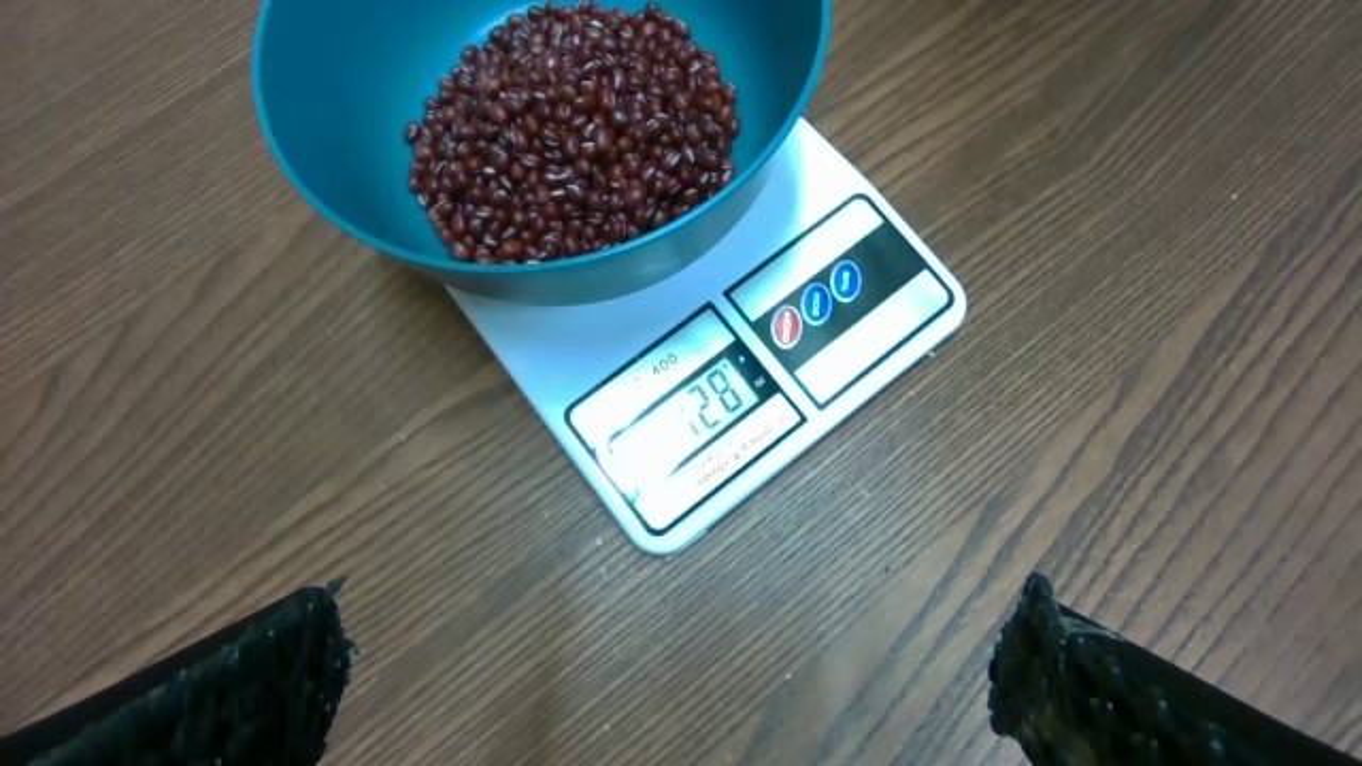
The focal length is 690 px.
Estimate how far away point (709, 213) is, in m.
0.176
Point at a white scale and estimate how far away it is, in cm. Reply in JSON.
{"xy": [692, 379], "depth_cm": 24.8}
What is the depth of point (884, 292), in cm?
25.6
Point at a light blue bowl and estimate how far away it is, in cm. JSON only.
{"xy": [352, 54], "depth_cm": 23.1}
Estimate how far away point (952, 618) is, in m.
0.236
